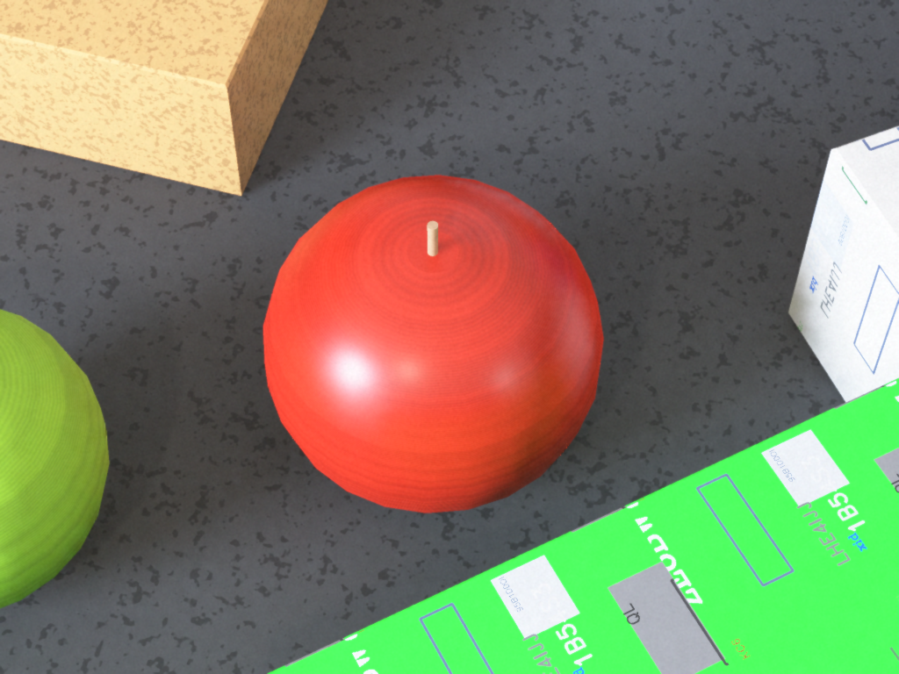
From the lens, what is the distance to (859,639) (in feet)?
1.344

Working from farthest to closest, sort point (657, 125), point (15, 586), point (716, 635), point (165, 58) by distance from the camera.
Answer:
1. point (657, 125)
2. point (165, 58)
3. point (15, 586)
4. point (716, 635)

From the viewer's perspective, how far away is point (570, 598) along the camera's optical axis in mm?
415

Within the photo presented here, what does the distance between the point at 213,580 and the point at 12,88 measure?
0.514 ft

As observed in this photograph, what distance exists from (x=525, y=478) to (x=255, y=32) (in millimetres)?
152

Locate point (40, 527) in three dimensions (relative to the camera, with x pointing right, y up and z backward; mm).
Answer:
(-94, -44, -445)

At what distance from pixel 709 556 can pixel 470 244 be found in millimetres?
92

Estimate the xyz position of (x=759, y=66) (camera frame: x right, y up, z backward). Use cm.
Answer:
(9.4, 8.2, -58.7)

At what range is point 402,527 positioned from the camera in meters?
0.499

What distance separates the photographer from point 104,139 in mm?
554

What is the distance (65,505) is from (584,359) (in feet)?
0.415

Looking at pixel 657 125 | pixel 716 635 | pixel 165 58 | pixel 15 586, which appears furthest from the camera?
pixel 657 125

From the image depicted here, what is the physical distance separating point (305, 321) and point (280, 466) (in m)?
0.066

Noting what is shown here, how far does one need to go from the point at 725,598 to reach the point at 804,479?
0.035 meters

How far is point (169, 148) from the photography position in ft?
1.800

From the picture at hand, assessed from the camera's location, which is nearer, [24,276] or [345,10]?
[24,276]

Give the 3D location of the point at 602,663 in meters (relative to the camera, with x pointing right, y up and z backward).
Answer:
(0.032, -0.068, -0.406)

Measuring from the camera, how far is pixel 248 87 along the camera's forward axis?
538 millimetres

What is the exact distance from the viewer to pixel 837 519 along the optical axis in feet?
1.396

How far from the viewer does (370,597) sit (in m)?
0.488

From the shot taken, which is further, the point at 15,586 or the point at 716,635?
the point at 15,586

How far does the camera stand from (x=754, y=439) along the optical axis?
514 millimetres

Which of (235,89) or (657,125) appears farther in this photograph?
(657,125)
